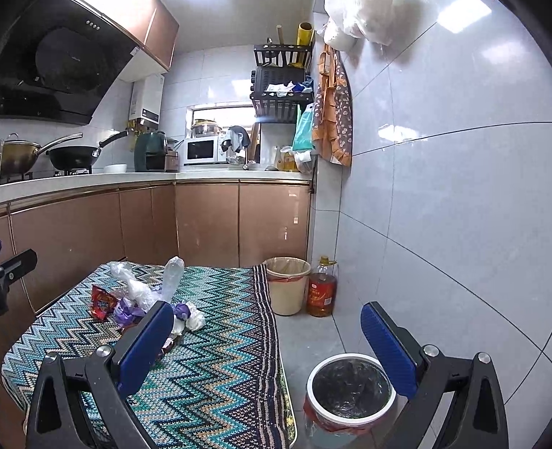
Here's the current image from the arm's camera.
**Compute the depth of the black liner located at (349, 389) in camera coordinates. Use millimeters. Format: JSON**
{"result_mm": 530}

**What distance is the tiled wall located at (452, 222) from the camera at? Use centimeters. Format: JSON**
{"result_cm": 35.4}

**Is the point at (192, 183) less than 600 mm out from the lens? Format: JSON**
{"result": false}

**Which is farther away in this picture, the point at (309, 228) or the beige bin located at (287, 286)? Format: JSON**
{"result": "point at (309, 228)"}

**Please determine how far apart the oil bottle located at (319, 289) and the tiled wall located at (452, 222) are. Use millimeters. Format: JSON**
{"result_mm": 912}

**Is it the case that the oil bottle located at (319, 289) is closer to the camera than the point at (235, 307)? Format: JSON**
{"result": false}

